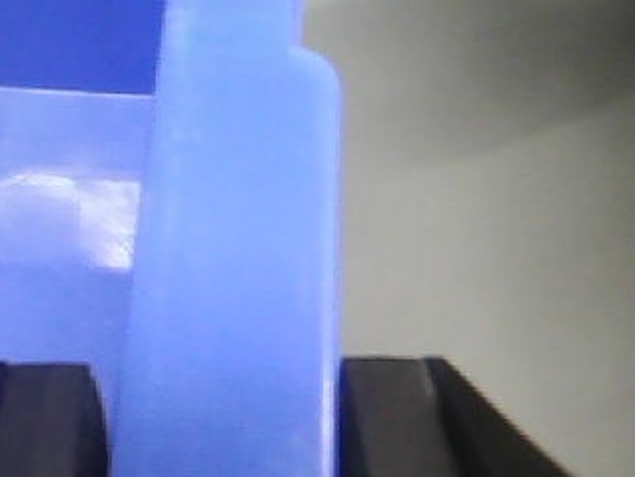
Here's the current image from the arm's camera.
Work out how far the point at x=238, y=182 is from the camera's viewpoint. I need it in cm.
Around 11.1 centimeters.
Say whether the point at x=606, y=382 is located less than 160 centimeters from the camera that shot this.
Yes.
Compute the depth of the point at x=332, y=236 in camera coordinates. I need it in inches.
About 4.4 inches from the camera.
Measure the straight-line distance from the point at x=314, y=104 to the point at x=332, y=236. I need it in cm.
1.6 centimeters or so.
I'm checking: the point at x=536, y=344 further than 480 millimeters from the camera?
Yes.
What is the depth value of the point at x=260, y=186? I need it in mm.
Close to 111 millimeters.
